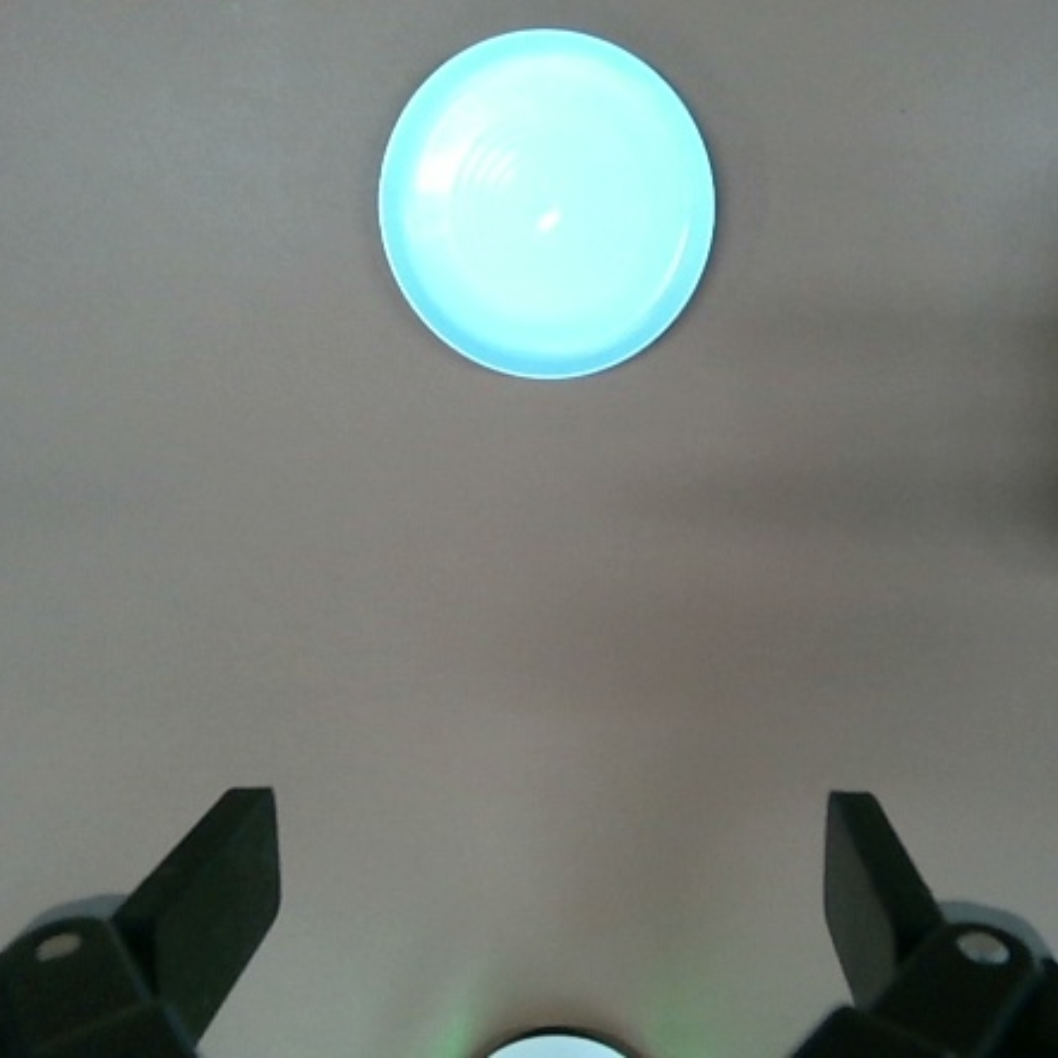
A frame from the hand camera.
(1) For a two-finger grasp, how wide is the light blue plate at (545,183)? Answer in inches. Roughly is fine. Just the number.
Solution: 7
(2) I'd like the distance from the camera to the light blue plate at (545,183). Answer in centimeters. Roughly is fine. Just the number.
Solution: 52
